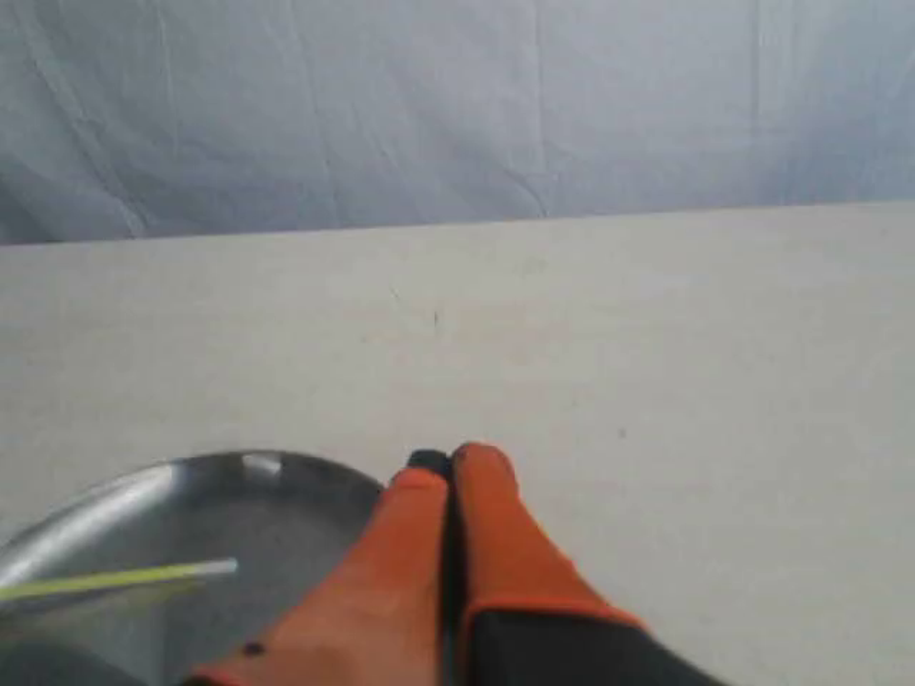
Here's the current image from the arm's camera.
From the viewpoint of this photo, the plate seen at (308,493) is 39 centimetres away.
I need to move sideways to line up with the plate seen at (308,493), and the move is 8 centimetres left.
